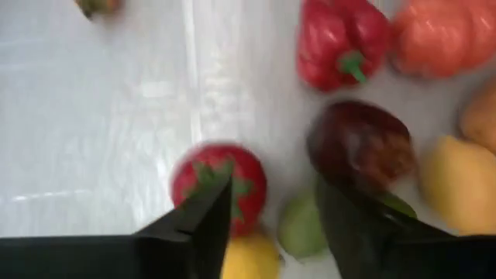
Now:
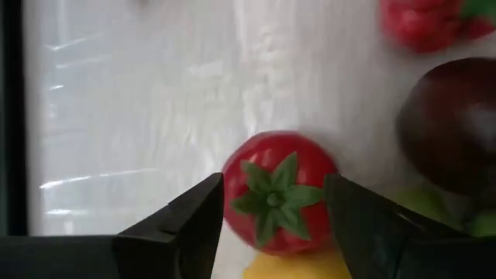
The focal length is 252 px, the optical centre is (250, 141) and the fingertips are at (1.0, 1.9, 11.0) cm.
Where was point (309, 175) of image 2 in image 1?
[245, 175]
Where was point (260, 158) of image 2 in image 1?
[207, 161]
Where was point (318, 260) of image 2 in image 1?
[250, 243]
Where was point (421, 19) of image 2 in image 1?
[318, 70]
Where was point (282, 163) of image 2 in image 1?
[223, 165]
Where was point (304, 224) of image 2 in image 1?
[241, 210]
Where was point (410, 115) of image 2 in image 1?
[314, 135]
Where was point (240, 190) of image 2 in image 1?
[191, 182]
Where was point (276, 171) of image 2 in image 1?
[219, 171]
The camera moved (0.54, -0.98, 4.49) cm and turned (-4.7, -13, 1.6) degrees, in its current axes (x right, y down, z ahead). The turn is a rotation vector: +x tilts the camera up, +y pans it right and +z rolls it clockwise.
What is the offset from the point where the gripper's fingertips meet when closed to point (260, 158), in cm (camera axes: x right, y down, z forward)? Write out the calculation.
Match in image 1: (207, 161)
Lens distortion: small
Without the rotation = (207, 161) rotated by (4.7, 13, -1.6) degrees = (265, 140)
Parallax in y = 140 - 158 = -18 px
Pixels from centre = 140 - 141 = -1 px
Depth = (focal length × move down - pixels from centre × move ahead) / parallax = (252 × (-0.98) - (-1) × 4.49) / (-18) = (-246.96 - (-4.49)) / (-18) = -242.47 / (-18) = 13.5 cm
Right of the camera = (x - centre x) × depth / focal length = (260 - 250) × 13.5 / 252 = 0.5 cm
Down from the camera = (y - centre y) × depth / focal length = (158 - 141) × 13.5 / 252 = 0.9 cm
Offset = (right, down, depth) - fingertips = (0.5, 0.9, 13.5) - (1.0, 1.9, 11.0) = (-0.5, -1.0, 2.5) cm
Is that point where the fingertips would close? no
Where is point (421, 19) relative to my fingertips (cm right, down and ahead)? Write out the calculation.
Match in image 1: (318, 70)
Lens distortion: small
Without the rotation = (318, 70) rotated by (4.7, 13, -1.6) degrees = (385, 36)
Parallax in x = 385 - 421 = -36 px
Pixels from centre = 385 - 250 = 135 px
Depth = (focal length × move right - pixels from centre × move ahead) / parallax = (252 × 0.54 - 135 × 4.49) / (-36) = (136.08 - 606.15) / (-36) = -470.07 / (-36) = 13.1 cm
Right of the camera = (x - centre x) × depth / focal length = (421 - 250) × 13.1 / 252 = 8.9 cm
Down from the camera = (y - centre y) × depth / focal length = (19 - 141) × 13.1 / 252 = -6.3 cm
Offset = (right, down, depth) - fingertips = (8.9, -6.3, 13.1) - (1.0, 1.9, 11.0) = (7.9, -8.2, 2.1) cm
Is that point where the fingertips would close? no
